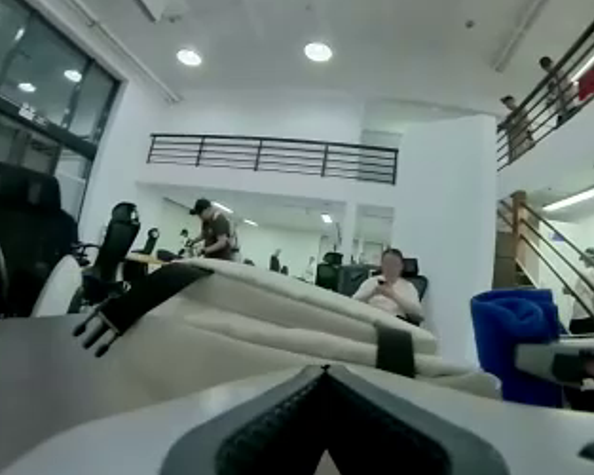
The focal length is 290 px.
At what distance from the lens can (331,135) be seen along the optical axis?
600.8 centimetres

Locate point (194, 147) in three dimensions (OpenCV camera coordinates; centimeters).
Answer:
(-243.0, -210.4, 640.9)

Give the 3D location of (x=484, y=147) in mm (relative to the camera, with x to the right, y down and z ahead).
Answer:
(1174, -566, 1529)

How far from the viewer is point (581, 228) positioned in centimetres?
327.0

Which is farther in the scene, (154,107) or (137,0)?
(154,107)

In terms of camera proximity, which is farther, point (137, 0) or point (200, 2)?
point (200, 2)

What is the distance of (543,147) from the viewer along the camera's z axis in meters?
2.916

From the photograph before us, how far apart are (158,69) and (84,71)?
1.762 metres

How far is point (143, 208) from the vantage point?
657.5 centimetres

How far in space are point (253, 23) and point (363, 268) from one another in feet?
17.538

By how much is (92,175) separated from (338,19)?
19.355 ft

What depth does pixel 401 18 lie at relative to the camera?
14.338ft

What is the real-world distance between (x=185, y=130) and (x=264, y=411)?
7504mm

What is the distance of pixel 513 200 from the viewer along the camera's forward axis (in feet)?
11.145

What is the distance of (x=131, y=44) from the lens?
4.995 meters

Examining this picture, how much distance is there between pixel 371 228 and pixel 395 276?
4.105 meters

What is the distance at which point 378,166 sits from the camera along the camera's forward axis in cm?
571.2

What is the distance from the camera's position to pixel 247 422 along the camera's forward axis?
7.1cm

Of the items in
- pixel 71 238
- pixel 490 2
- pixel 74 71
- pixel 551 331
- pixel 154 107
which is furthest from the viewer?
pixel 154 107

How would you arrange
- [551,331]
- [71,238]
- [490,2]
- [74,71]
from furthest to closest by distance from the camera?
[74,71]
[490,2]
[71,238]
[551,331]

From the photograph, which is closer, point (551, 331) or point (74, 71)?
point (551, 331)

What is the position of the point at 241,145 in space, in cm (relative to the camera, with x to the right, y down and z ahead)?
(-126.0, -207.4, 625.1)

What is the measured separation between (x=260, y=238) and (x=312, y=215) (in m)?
1.658
